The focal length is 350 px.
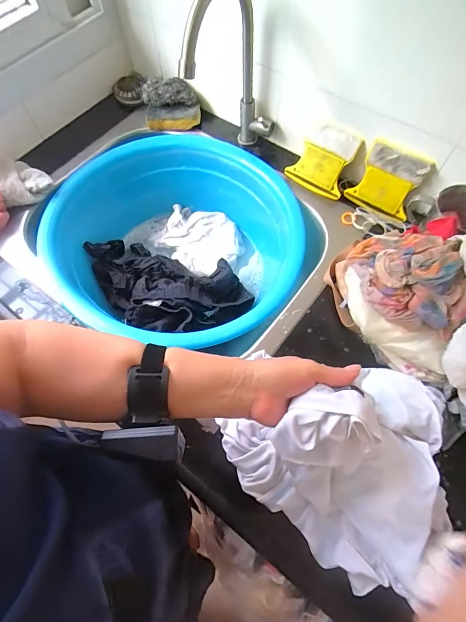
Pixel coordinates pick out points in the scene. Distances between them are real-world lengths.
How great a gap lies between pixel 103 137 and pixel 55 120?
0.320 ft

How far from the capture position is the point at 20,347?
11.24 inches

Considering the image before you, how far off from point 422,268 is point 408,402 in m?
0.17

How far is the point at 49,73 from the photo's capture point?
668mm

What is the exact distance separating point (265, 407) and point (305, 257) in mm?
330

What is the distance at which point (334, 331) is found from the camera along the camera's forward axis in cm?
52.3

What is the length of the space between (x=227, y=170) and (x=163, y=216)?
199mm

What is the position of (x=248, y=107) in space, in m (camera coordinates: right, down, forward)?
(0.029, -0.374, 0.640)

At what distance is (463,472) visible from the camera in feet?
2.02

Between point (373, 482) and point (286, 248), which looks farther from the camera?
point (286, 248)

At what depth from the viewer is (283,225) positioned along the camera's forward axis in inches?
26.16

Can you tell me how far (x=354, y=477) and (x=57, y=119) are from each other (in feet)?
2.71

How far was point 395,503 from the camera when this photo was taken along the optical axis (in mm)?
381

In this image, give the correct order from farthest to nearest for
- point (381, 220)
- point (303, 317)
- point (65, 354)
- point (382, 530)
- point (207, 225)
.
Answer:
1. point (207, 225)
2. point (381, 220)
3. point (303, 317)
4. point (382, 530)
5. point (65, 354)

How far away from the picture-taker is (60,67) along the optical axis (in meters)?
0.67

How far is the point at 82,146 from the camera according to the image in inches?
29.36

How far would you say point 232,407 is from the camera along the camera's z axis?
1.100 feet

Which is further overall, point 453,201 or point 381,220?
point 381,220

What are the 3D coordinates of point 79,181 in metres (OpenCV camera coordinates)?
(-0.310, -0.261, 0.705)

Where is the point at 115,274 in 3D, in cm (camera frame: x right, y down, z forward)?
(-23.8, -7.4, 70.5)

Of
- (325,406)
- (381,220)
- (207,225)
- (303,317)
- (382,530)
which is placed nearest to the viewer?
(325,406)

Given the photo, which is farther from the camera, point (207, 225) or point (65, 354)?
point (207, 225)
